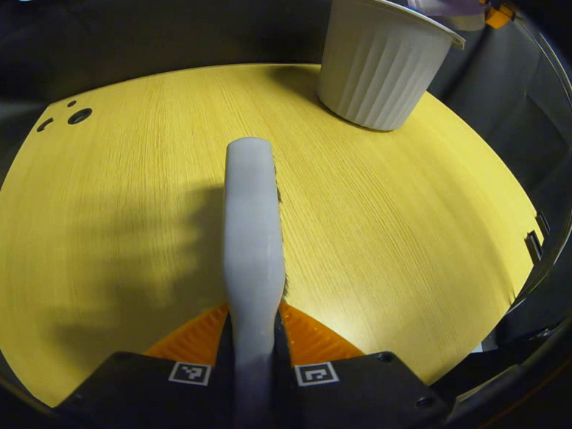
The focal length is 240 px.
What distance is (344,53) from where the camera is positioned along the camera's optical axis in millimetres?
234

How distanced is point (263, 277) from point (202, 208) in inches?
4.85

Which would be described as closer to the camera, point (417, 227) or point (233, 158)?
point (233, 158)

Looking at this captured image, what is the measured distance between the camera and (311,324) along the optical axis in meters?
0.119

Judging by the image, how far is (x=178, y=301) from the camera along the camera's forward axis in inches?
6.47

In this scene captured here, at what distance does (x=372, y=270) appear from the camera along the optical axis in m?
0.216

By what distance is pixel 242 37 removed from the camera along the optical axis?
307mm

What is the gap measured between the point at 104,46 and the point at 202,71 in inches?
8.01

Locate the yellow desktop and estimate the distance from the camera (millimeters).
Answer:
[115,224], 178 millimeters

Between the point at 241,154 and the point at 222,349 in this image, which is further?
the point at 241,154

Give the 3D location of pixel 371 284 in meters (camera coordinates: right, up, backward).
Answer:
(0.083, -0.076, -0.208)

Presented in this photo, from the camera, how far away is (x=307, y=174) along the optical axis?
0.260 m

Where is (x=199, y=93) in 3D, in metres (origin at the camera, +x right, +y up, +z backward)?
(-0.131, 0.219, -0.308)

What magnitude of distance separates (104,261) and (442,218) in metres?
0.392

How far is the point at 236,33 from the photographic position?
0.294 metres

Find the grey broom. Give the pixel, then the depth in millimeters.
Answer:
[252, 224], 123 millimeters

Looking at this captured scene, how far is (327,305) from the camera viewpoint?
0.190m

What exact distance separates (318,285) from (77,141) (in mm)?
359

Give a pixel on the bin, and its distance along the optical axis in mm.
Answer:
(377,62), 220 mm

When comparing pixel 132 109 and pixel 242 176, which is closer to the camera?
pixel 242 176
